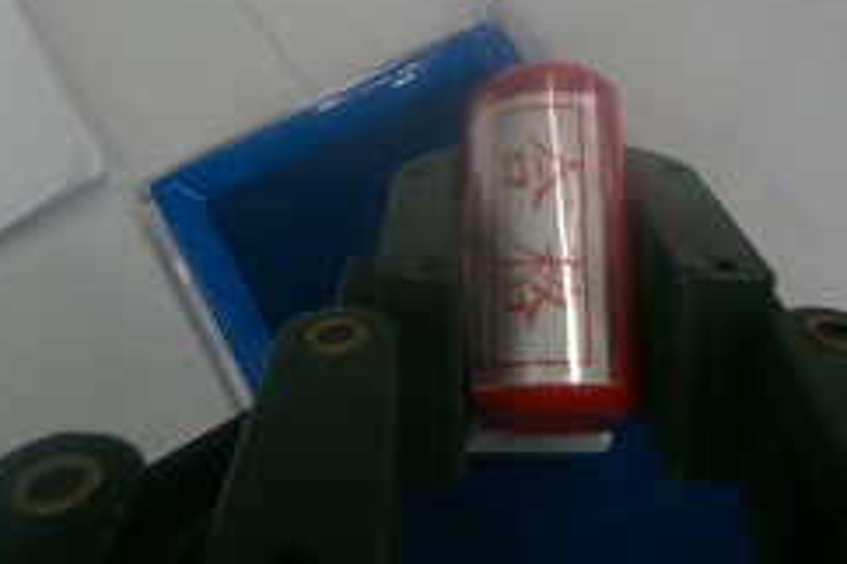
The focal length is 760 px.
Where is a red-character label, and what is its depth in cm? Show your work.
Pixel: (547, 239)
Endpoints: (549, 64), (549, 432)
Apparent size = 432 − 64 = 368 px
Physical size ≈ 4.4 cm
Distance = focal length × physical size / apparent size = 760 × 4.4 / 368 = 9.1 cm
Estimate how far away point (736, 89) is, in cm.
19.3
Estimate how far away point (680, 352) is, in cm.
7.7
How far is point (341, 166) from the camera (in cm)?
15.7
